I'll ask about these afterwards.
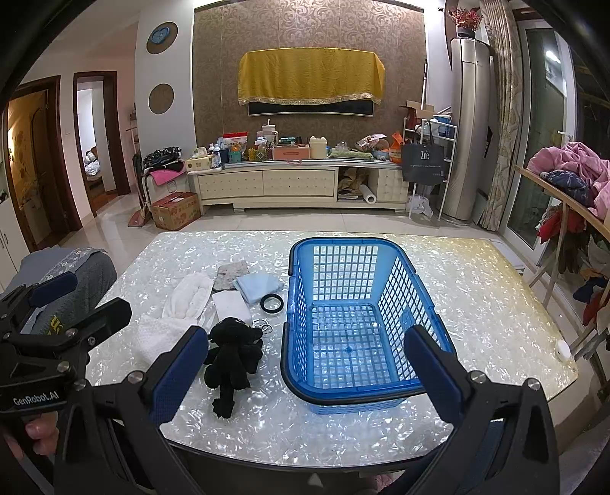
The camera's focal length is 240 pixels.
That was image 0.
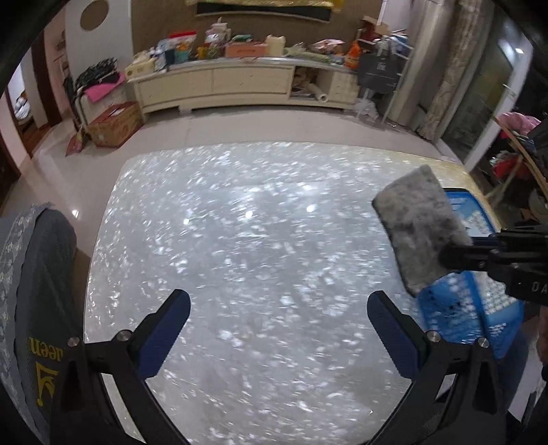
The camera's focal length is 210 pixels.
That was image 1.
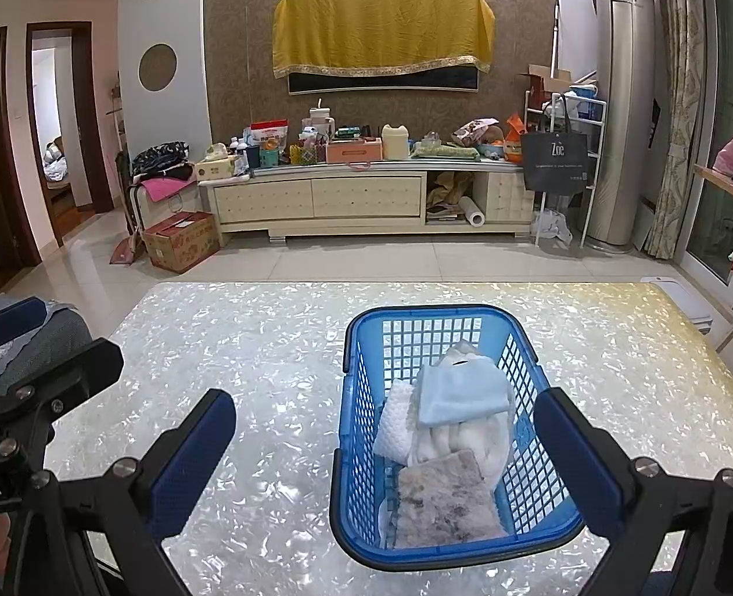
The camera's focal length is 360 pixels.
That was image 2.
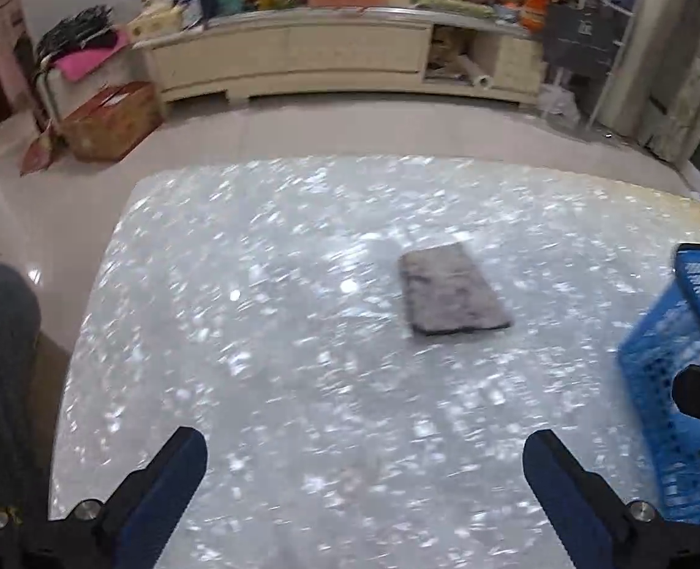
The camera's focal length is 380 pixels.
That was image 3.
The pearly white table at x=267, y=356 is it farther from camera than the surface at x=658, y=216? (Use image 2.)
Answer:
no
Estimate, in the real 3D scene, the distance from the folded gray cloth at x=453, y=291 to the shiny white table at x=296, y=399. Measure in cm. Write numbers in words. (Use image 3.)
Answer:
sixteen centimetres
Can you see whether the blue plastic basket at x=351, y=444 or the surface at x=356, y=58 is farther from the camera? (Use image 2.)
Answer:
the surface at x=356, y=58
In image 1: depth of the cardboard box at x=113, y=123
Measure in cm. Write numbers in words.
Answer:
eighty-eight centimetres
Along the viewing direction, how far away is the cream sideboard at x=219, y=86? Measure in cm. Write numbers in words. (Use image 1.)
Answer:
one hundred thirteen centimetres
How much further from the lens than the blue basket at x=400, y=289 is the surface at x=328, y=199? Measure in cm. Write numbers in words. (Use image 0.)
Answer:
one hundred thirty-nine centimetres
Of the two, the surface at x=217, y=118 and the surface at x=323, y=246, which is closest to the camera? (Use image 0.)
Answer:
the surface at x=323, y=246
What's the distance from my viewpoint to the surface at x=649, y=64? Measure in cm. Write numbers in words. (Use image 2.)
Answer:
one hundred eight centimetres
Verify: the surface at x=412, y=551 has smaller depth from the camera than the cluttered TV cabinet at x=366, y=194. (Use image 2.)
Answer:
yes
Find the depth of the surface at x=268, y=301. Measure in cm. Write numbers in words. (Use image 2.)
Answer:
sixty-three centimetres
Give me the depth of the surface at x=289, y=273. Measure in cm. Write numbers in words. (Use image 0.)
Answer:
thirty-one centimetres
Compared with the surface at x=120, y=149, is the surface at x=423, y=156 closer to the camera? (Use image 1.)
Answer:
yes
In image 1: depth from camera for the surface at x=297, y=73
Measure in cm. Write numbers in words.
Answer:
one hundred thirty-one centimetres
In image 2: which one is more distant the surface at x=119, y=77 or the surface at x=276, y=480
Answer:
the surface at x=119, y=77
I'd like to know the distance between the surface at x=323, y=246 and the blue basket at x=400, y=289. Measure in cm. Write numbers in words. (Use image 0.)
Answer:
fourteen centimetres
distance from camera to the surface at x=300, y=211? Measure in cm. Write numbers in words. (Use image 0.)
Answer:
one hundred seventy-seven centimetres
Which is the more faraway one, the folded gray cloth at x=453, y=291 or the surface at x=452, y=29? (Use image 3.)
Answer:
the surface at x=452, y=29
